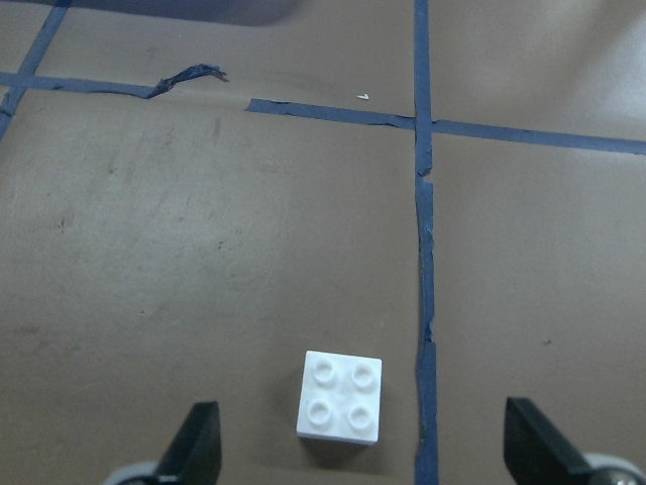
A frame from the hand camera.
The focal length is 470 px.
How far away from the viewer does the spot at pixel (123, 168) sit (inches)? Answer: Around 10 in
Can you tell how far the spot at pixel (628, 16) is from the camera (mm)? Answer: Around 339 mm
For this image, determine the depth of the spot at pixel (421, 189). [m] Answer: Around 0.26 m
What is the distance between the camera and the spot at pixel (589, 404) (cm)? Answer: Around 21 cm
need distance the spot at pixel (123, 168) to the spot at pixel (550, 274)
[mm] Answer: Around 230 mm
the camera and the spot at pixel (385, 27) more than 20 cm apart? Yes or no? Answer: Yes
